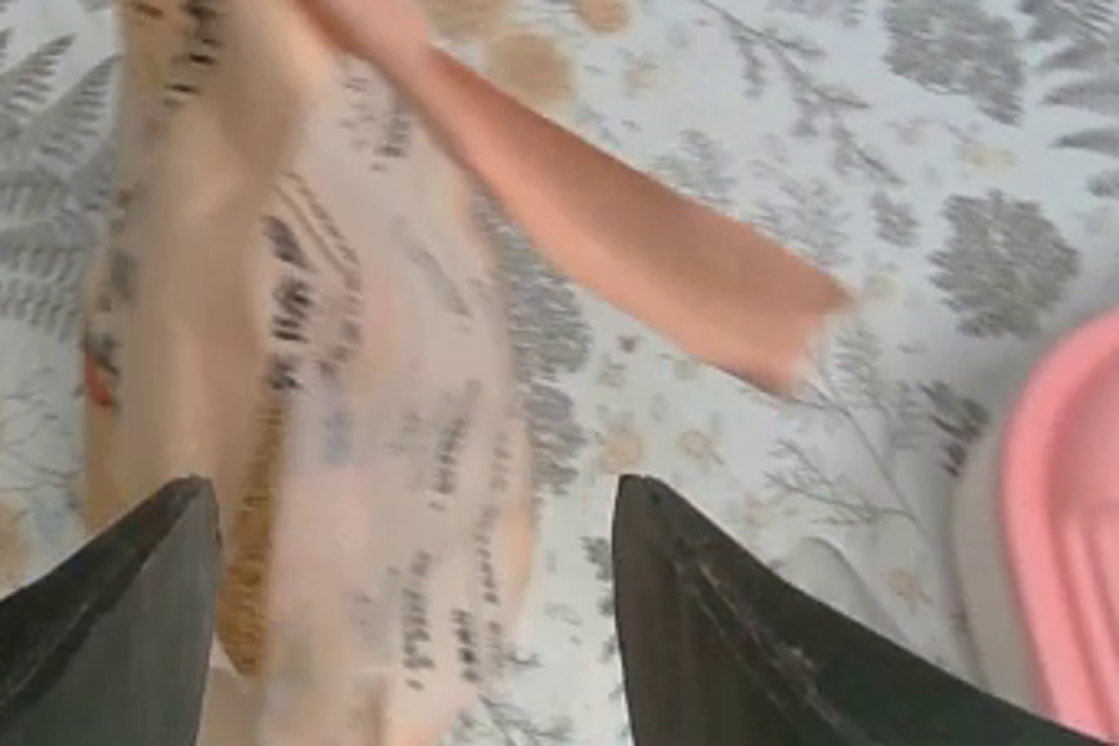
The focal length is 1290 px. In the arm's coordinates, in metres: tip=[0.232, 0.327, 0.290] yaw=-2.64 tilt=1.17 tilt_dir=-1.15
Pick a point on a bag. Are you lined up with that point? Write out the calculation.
Bag: at (299, 345)
Where the gripper would land, going straight down: (277, 641)
Gap right in the picture ≈ -0.013 m
Gap up in the picture ≈ 0.022 m
Picture right, in the arm's axes = (cos(yaw), sin(yaw)) = (cos(-2.64), sin(-2.64)) = (-0.877, -0.481)
Picture up, in the arm's axes = (-sin(yaw), cos(yaw)) = (0.481, -0.877)
Move = gap right × picture right + gap up × picture up = -0.013 × (-0.877, -0.481) + 0.022 × (0.481, -0.877) = (0.022, -0.013) m
Target = tip + move = (0.232, 0.327) + (0.022, -0.013) = (0.254, 0.314) m
Distance to move = √(0.022² + (-0.013)²) = 0.026 m
Lined up (within 0.02 m)? 0.026 ≥ 0.02, so no
